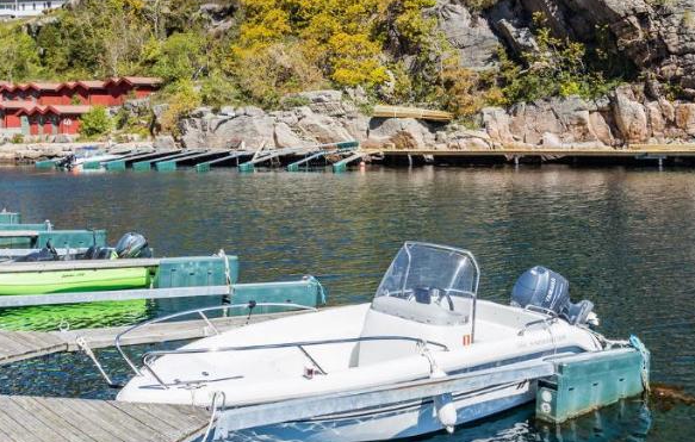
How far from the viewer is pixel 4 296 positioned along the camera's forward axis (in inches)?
756

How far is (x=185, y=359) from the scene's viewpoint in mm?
11172

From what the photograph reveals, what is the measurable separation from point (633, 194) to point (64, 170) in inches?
1727

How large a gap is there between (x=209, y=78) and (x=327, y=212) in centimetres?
4698

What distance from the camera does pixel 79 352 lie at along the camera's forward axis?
606 inches

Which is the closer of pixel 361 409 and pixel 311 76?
pixel 361 409

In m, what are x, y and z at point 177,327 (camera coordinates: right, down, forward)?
(-3.49, 2.13, 15.94)

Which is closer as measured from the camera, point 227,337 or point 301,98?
point 227,337

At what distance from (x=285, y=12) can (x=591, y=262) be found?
203 ft

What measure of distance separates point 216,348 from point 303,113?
183 ft

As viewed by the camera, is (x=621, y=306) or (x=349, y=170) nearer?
(x=621, y=306)

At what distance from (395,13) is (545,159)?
23810 mm

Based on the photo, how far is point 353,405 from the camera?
10.5 metres

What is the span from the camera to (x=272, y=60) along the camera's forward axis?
72969 mm

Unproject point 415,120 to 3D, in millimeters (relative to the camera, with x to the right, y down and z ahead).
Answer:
(5777, -8611, 63696)

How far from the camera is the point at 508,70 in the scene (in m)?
65.4

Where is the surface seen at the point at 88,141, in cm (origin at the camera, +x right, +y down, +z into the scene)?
(-2647, -838, 7783)

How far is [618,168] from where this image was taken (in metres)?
52.6

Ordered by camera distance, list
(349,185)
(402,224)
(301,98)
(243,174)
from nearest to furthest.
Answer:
(402,224) < (349,185) < (243,174) < (301,98)

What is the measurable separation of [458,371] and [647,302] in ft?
29.5

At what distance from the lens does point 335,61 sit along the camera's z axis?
2833 inches

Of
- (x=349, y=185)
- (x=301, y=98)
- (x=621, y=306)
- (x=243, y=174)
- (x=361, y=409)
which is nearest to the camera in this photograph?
(x=361, y=409)

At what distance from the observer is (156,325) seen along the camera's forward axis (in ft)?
52.8
